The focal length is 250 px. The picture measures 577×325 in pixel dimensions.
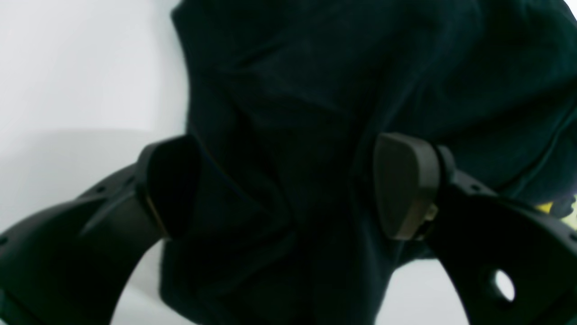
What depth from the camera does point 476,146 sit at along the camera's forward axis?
11.2cm

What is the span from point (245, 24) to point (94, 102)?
0.095 metres

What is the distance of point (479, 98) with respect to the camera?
4.29 inches

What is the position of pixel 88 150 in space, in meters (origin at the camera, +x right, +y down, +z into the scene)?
(-0.113, -0.008, 0.134)

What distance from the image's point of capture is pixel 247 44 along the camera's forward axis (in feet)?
0.338

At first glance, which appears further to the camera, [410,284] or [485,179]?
[410,284]

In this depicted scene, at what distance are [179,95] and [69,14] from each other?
66 millimetres

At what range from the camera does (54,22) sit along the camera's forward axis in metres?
0.122

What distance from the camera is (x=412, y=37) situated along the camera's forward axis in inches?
4.16

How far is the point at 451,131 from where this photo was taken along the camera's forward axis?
111 mm

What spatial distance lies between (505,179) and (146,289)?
0.667ft

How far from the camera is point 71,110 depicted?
0.428ft

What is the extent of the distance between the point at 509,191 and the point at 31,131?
24.8cm

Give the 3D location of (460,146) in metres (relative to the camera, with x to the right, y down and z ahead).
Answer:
(0.077, -0.008, 0.112)

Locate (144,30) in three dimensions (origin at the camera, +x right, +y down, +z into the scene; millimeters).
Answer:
(-77, -69, 125)

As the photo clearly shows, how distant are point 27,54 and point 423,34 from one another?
0.643ft

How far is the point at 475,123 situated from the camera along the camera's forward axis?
0.362 ft

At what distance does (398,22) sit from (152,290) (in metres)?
0.195

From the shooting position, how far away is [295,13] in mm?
103
